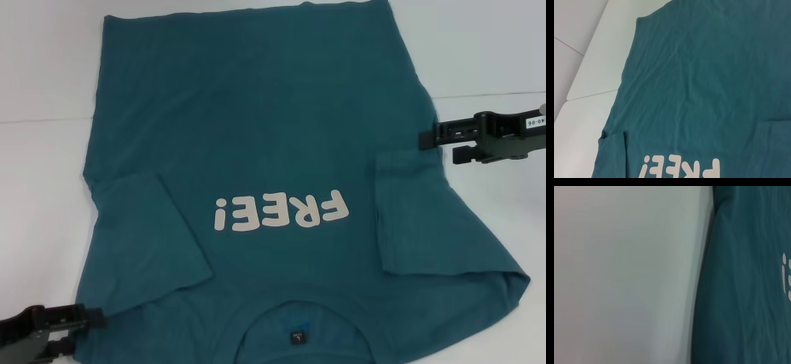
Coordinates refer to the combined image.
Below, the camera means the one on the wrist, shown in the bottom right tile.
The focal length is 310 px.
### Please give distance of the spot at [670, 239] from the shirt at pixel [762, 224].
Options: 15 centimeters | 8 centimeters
15 centimeters

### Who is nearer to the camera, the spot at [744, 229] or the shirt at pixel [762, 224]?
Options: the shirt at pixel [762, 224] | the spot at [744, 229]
the spot at [744, 229]

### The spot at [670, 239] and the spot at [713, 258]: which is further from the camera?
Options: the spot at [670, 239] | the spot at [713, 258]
the spot at [713, 258]

